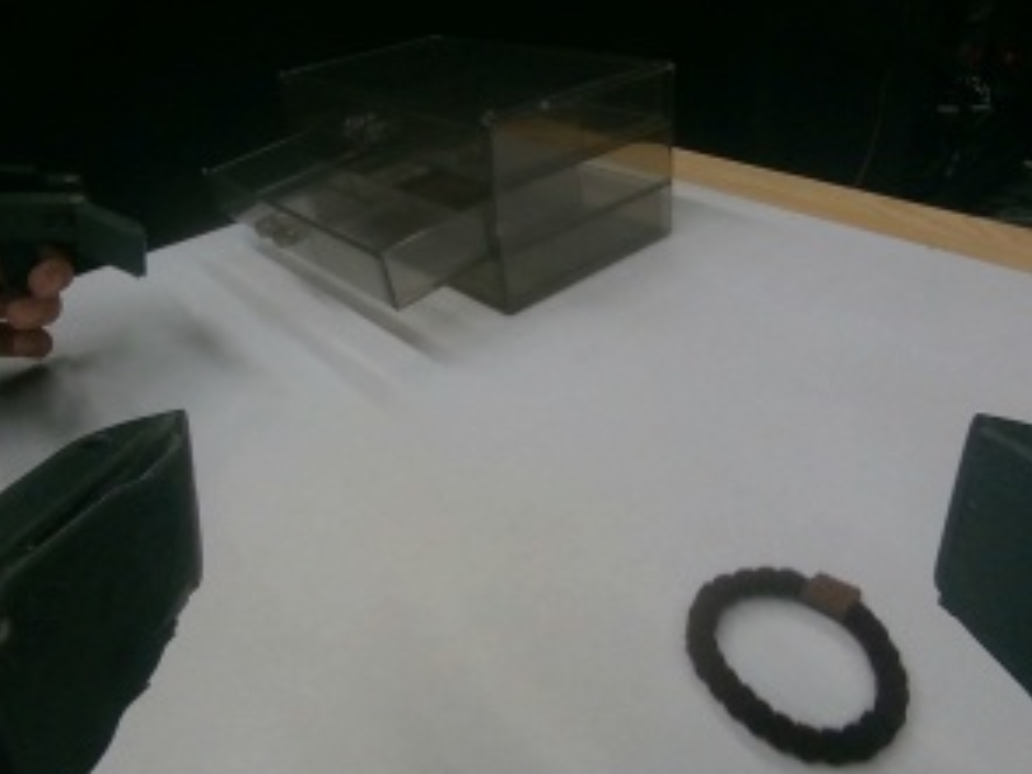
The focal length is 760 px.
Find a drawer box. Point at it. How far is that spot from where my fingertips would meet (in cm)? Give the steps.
Where the fingertips would meet: at (548, 443), depth ≈ 11.2 cm
Drawer box: at (484, 162), depth ≈ 37.0 cm
Ahead = object depth - fingertip depth = 37.0 - 11.2 = 25.8 cm
Right of the fingertips ≈ -1.1 cm
Down from the fingertips ≈ -12.1 cm
Distance = √(ahead² + right² + down²) = √(25.8² + (-1.1)² + (-12.1)²) = 28.5 cm
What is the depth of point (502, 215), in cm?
38.4
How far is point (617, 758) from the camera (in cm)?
20.8
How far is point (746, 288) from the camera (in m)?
0.408
